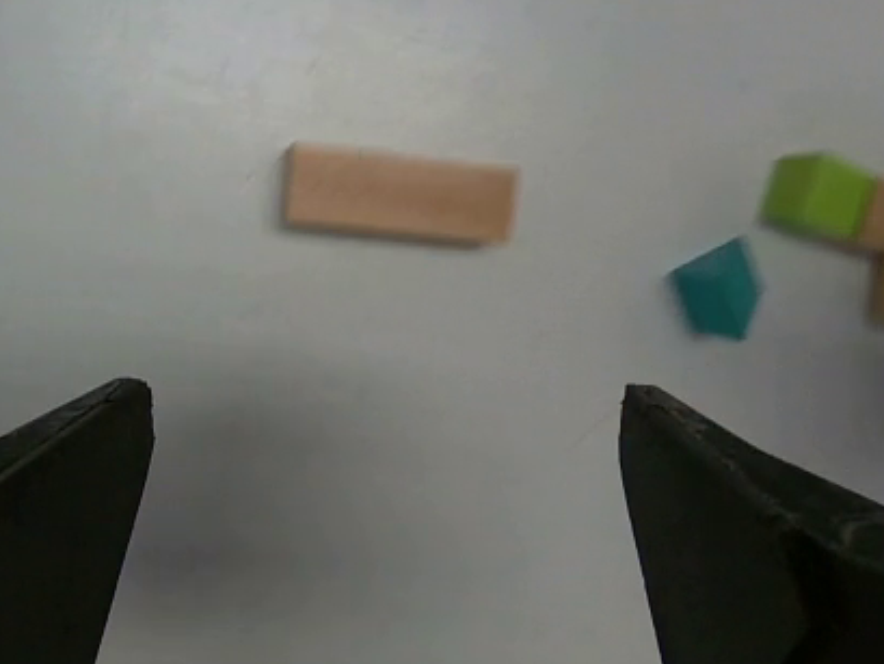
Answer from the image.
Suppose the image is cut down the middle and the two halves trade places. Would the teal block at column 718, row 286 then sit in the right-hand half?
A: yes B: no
B: no

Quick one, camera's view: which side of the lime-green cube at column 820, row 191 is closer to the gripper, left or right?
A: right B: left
B: left

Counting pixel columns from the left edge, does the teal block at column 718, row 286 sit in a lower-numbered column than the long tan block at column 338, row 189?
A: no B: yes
A: no

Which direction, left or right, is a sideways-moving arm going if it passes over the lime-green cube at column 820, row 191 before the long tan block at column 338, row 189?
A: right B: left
B: left

